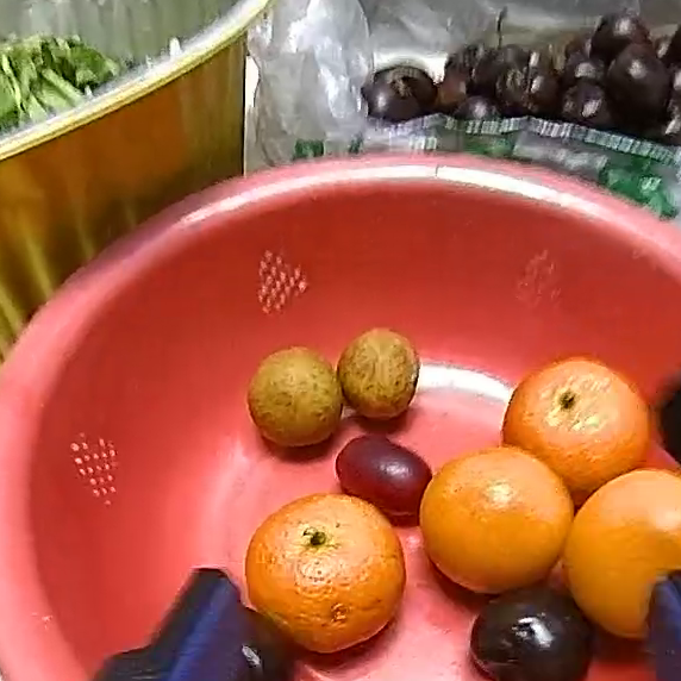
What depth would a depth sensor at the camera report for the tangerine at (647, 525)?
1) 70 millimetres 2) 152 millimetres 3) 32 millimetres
2) 152 millimetres
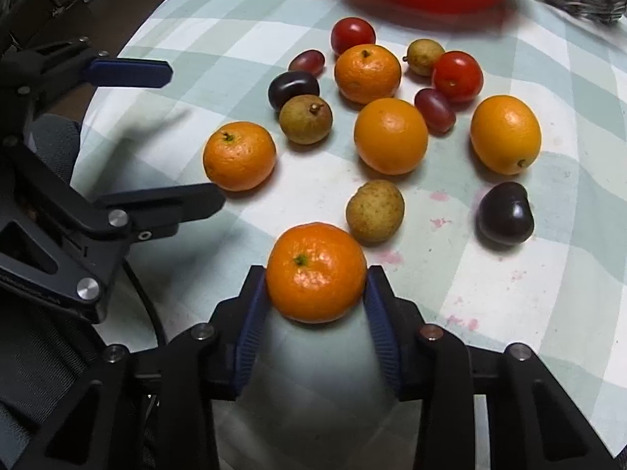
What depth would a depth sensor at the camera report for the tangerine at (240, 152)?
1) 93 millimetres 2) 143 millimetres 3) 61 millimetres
2) 143 millimetres
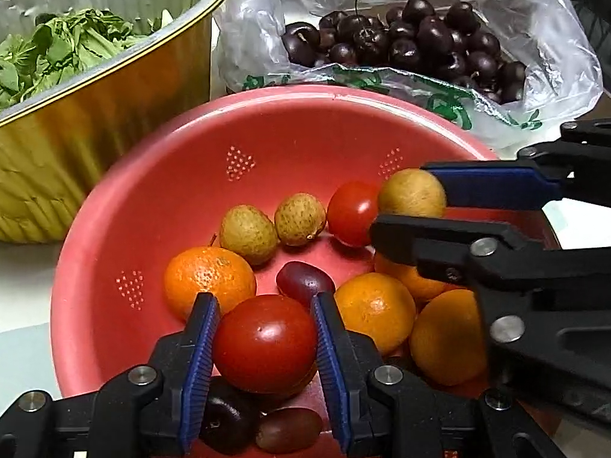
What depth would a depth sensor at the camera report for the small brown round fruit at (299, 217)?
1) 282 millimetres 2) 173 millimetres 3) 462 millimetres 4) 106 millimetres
2) 173 millimetres
